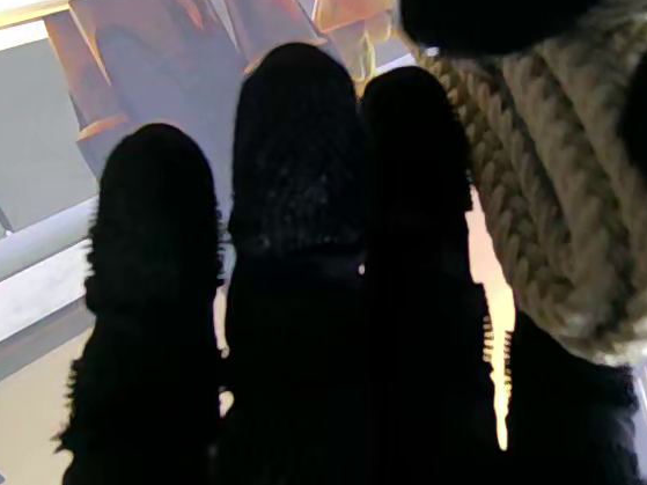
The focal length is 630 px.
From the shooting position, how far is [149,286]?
0.347 feet

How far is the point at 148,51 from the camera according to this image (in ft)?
1.265

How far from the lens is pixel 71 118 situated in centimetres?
35.9

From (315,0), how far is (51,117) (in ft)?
0.676

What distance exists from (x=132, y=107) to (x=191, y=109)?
0.118 ft

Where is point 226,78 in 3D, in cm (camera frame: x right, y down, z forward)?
(-6.1, -10.7, 41.4)

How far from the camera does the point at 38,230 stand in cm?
34.7

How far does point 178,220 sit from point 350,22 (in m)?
0.410

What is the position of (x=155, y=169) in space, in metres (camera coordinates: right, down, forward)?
(-0.026, -0.012, 0.102)

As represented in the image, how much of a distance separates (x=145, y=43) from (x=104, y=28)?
23 mm

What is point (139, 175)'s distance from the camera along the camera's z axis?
0.102m

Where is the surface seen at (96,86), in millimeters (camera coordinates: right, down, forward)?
(-125, -88, 367)

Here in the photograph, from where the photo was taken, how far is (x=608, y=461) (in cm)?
10.8

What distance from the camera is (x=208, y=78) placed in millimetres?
406

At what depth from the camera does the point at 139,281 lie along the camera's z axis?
0.348ft

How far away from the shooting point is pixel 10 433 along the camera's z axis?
33.8 centimetres
